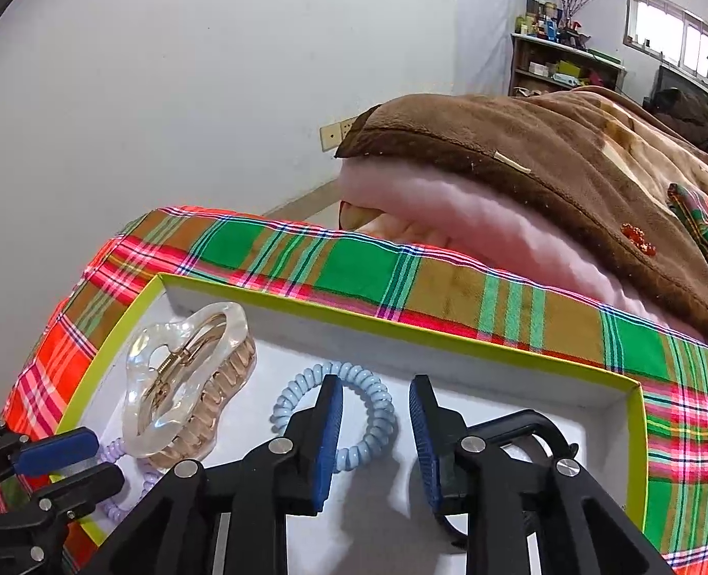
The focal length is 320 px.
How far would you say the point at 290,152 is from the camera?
952 millimetres

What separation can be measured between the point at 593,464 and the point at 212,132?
0.961 metres

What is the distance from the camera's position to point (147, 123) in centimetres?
58.7

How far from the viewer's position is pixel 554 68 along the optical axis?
134.4 centimetres

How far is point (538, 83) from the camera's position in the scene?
1471 mm

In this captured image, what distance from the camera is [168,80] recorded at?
55.7cm

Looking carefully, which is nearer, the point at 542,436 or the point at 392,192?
the point at 542,436

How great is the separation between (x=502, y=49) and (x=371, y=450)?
7.000ft

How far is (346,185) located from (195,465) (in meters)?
0.372

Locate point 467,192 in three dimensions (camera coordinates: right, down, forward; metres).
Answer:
(0.107, -0.092, 0.279)

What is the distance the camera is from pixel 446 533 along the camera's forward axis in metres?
0.096

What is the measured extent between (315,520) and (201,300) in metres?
0.138

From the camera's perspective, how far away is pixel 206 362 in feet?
0.417

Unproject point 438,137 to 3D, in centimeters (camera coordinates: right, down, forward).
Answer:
(8.7, -16.0, 29.9)

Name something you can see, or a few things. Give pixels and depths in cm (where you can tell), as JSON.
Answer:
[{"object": "light blue spiral hair tie", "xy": [376, 423]}, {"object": "plaid cloth", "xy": [427, 280], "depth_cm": 18.9}, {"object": "brown blanket", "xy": [555, 146], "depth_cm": 29.9}, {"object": "purple spiral hair tie", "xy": [113, 506]}]

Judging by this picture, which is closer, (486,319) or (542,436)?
(542,436)

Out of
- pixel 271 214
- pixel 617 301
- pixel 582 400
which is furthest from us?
pixel 271 214

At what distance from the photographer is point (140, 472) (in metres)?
0.120
